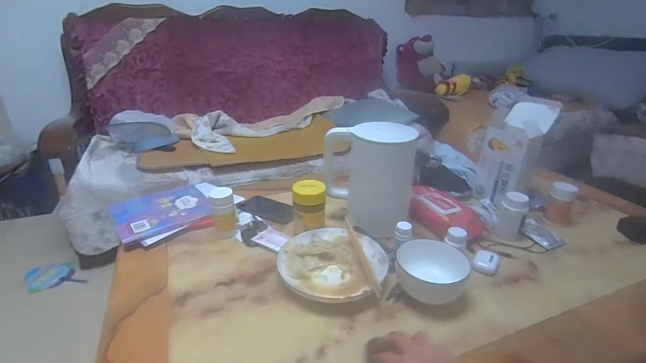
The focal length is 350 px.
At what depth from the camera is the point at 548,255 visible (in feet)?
2.43

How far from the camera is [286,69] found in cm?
188.6

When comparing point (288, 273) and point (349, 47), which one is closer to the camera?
point (288, 273)

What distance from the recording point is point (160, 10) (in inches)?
64.12

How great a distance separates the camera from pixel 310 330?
0.56m

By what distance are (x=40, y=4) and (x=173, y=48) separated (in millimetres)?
583

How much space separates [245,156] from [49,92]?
3.461 feet

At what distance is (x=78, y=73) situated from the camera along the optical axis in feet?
5.12

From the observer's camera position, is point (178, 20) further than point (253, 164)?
Yes

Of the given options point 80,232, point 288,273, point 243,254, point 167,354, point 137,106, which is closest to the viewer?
point 167,354

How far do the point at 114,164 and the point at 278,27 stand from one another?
1032 mm

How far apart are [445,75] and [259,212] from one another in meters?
2.03

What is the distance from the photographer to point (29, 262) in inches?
53.21

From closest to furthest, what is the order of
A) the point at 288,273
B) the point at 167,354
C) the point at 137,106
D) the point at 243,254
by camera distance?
the point at 167,354 → the point at 288,273 → the point at 243,254 → the point at 137,106

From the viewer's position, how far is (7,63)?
1601 mm

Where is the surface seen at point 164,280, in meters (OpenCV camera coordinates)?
(-0.291, 0.181, 0.639)

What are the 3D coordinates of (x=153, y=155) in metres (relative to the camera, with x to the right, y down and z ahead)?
(-0.689, -0.107, 1.421)

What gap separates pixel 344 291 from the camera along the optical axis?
0.62 metres

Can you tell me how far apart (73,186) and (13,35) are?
0.91 metres

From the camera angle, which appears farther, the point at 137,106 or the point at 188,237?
the point at 137,106

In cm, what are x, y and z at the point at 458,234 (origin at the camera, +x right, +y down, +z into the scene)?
(26.8, 10.5, 68.9)

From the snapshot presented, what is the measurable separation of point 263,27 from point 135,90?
2.264 feet

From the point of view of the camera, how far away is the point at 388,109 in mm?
1911
